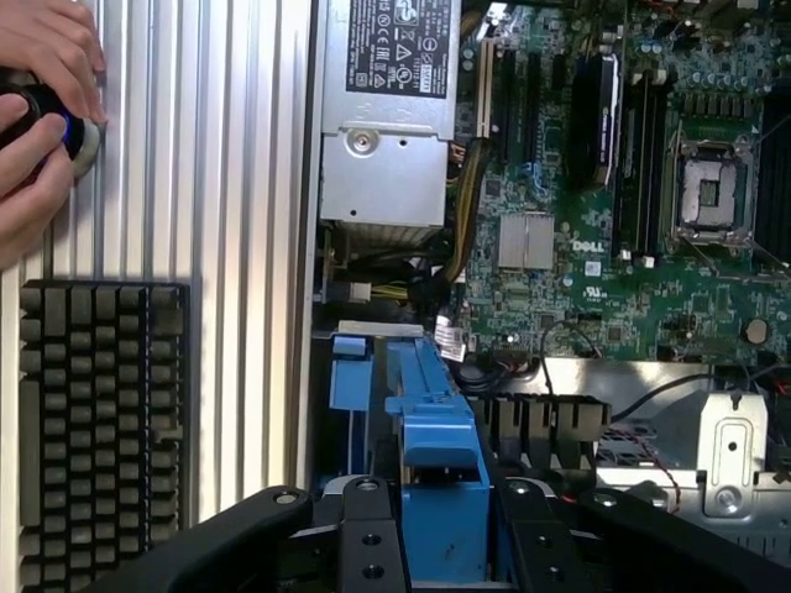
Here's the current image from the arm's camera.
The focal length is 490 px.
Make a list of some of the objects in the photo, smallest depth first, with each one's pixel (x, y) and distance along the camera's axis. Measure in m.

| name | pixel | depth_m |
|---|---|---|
| silver power supply | [391, 66] | 0.242 |
| metal bracket | [371, 329] | 0.258 |
| metal bracket | [732, 445] | 0.329 |
| black keyboard | [104, 384] | 0.374 |
| green motherboard | [659, 258] | 0.396 |

